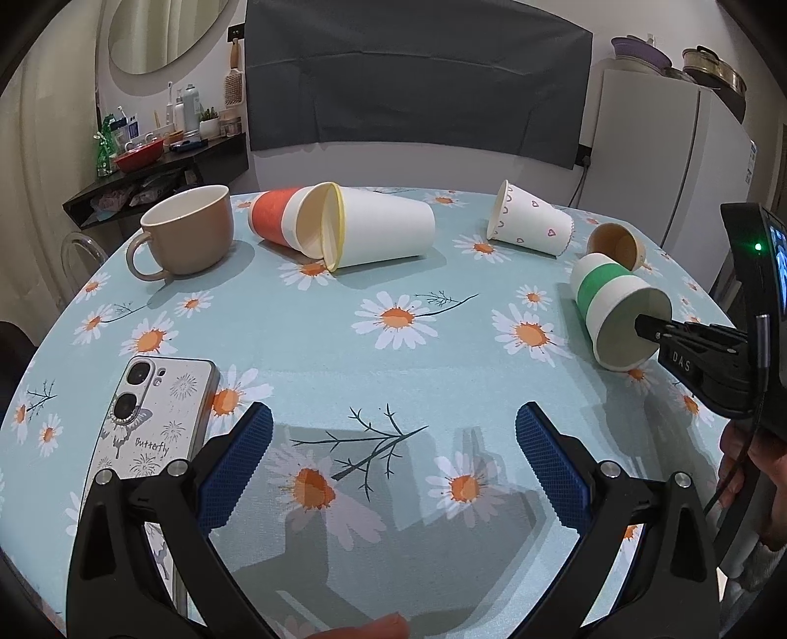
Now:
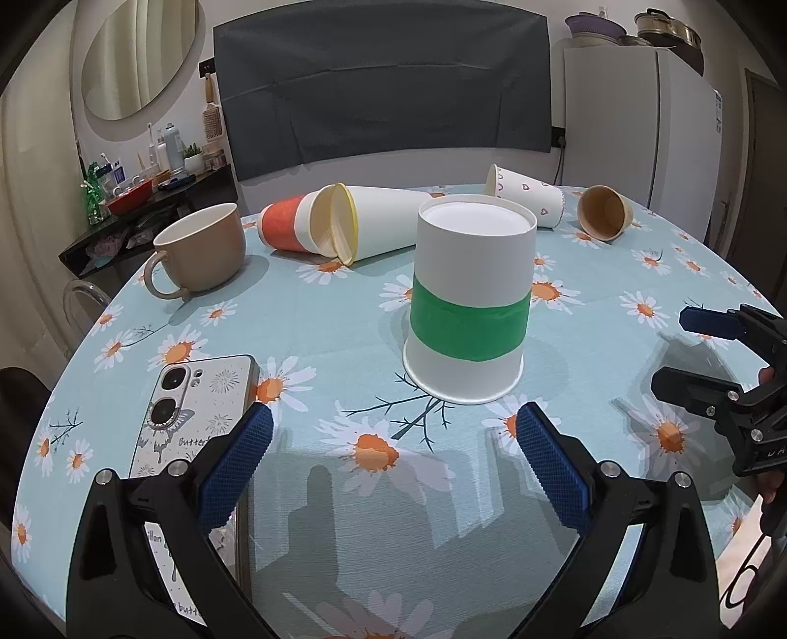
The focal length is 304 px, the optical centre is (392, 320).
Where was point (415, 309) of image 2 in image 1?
moved
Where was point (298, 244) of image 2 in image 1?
[284, 240]
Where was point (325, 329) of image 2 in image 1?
[291, 343]
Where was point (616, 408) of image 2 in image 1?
hidden
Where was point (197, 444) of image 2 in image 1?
[151, 448]
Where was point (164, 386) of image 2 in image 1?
[128, 380]
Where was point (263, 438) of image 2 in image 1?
on the gripper
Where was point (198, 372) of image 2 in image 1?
[161, 371]
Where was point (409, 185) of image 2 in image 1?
[423, 180]
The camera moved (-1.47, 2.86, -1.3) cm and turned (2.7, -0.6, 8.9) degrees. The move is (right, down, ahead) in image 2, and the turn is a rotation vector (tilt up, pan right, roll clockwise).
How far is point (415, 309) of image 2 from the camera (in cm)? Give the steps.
Same point in image 1: it moved, so can't triangulate
Estimated depth: about 14.7 cm
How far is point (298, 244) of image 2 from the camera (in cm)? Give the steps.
Same point in image 1: (284, 240)
Lens distortion: too large to triangulate
Estimated depth: about 27.4 cm
